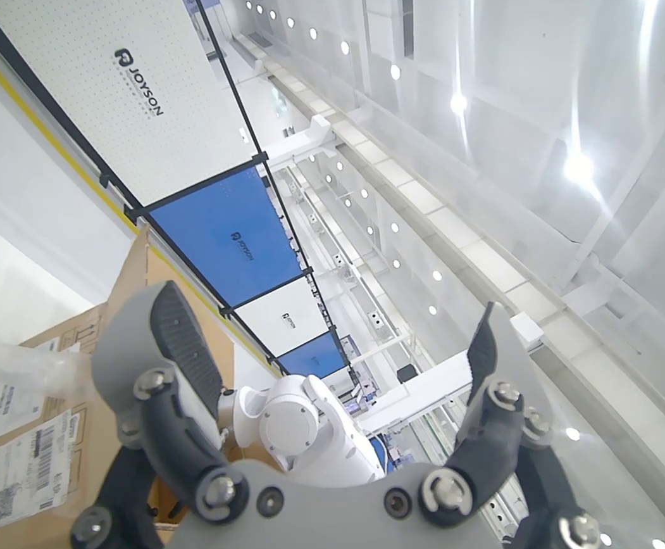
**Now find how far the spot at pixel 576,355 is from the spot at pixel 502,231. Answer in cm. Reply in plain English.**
The spot at pixel 502,231 and the spot at pixel 576,355 are 239.9 cm apart.

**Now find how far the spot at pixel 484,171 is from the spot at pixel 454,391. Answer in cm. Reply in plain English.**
The spot at pixel 454,391 and the spot at pixel 484,171 are 416.7 cm apart.

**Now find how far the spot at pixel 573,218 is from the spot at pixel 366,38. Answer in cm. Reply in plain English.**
The spot at pixel 366,38 and the spot at pixel 573,218 are 526.3 cm apart.

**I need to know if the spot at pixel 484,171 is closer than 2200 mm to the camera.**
nope

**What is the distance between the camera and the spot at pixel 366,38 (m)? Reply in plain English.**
The spot at pixel 366,38 has a depth from the camera of 6.239 m.

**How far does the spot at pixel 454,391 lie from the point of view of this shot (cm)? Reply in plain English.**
The distance between the lens and the spot at pixel 454,391 is 580.7 cm.

